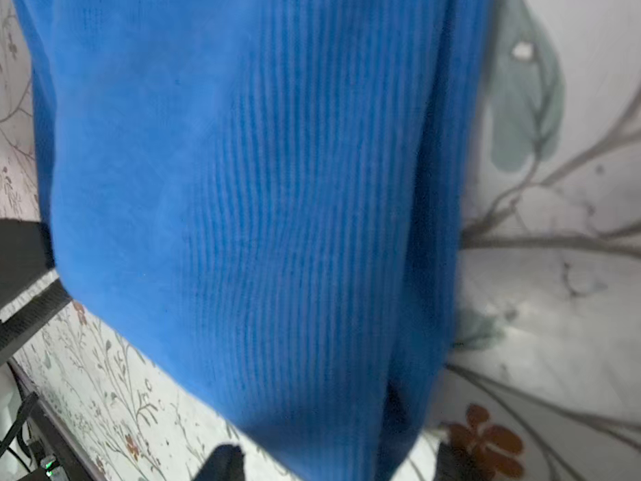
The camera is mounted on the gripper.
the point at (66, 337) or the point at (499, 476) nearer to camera the point at (499, 476)
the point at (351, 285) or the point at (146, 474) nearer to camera the point at (351, 285)
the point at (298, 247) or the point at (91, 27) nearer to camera the point at (298, 247)
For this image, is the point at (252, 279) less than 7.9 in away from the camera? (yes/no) yes
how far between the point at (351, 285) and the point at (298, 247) 0.4 in
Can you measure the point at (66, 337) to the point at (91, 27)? 9.9 in
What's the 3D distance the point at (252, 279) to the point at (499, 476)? 2.4 in
